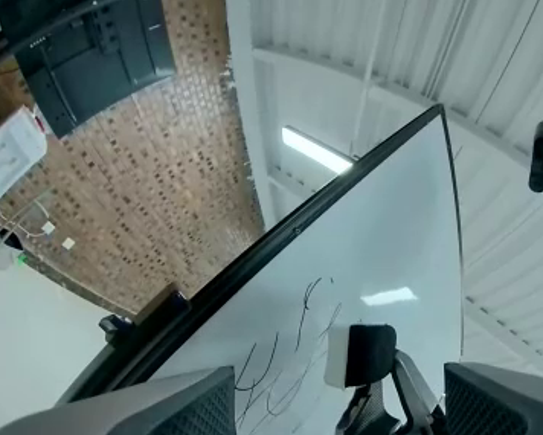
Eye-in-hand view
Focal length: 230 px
Of the surface at <186, 309> and the surface at <382, 133>, which one is farther from the camera? surface at <382, 133>
How far does the spot located at <371, 356> lie from the point of view of this shot, in m? Leave out the unit. 0.15
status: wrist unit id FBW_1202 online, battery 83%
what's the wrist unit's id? FBW_1202
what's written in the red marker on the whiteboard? the marks aren't red, they're dark scribbles
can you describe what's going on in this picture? it's a tilted view looking up in a room with a brick wall and a white ceiling. a big board with a dark frame and some scribbled lines fills the middle, and the gripper's grey fingers poke in at the bottom corners. a bright light fixture glows overhead and a large black panel hangs on the brick wall.
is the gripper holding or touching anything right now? hard to tell, but there's a black and pale block-like thing between the fingers
Work out how far the surface at <507, 191> is from the camera's viewpoint. Give it in m. Leave out the unit. 1.11
